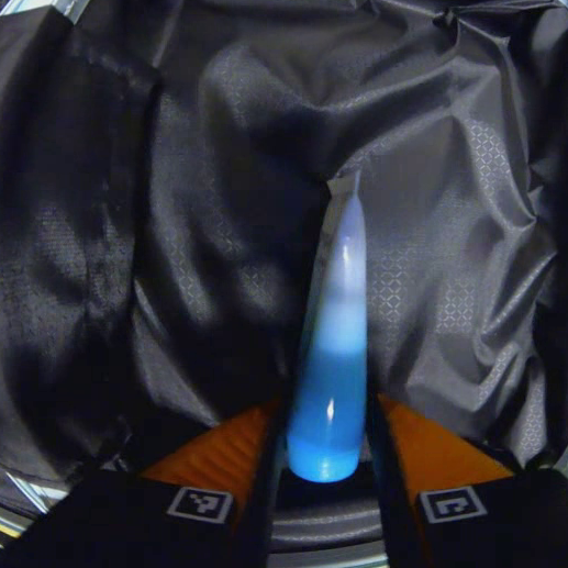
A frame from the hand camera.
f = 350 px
Operator: How wide does the hand have to open to take the blue-and-white tube, in cm? Number only.
Robot: 2.0
